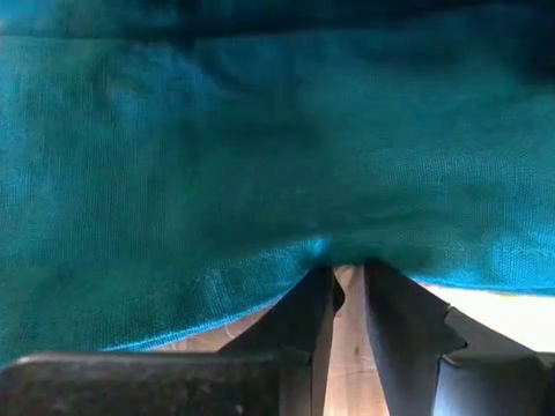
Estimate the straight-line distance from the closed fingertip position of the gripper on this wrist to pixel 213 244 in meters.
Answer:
0.04

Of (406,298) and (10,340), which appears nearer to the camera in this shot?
(406,298)

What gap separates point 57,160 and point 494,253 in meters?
0.13

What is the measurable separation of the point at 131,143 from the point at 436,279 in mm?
99

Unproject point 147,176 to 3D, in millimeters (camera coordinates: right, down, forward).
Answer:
(-39, -10, 117)

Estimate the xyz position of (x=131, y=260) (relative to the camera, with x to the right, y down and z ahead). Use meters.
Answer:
(-0.041, 0.015, 0.109)

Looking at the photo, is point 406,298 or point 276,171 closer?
point 406,298

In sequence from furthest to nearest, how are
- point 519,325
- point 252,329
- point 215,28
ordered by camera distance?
point 215,28, point 519,325, point 252,329

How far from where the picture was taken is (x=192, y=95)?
123mm

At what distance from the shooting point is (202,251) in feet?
0.35

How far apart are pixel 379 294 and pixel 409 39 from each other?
0.09m

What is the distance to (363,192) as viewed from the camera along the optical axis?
0.11 metres

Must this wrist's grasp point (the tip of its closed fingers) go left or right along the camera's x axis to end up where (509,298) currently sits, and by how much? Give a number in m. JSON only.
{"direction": "right", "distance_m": 0.044}

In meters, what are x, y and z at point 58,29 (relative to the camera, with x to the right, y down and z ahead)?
(-0.072, -0.059, 0.132)

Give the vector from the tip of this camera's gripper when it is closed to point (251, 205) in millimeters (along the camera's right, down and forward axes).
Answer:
(-29, -21, 4)

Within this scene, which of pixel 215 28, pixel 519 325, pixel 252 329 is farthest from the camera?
pixel 215 28

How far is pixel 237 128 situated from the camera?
0.390 ft

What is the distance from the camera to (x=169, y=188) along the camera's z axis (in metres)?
0.12

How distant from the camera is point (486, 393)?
0.04 meters

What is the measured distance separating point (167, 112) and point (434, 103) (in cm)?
8.6

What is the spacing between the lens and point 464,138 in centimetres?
11.3

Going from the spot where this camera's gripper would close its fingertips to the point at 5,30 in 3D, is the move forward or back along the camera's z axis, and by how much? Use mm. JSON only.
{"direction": "forward", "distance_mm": 25}

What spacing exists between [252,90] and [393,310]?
8.1 centimetres

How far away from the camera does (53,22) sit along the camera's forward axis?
0.13 metres

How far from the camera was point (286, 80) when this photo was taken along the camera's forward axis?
0.400 ft

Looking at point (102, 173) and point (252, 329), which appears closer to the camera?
point (252, 329)

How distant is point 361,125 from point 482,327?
7.2 centimetres
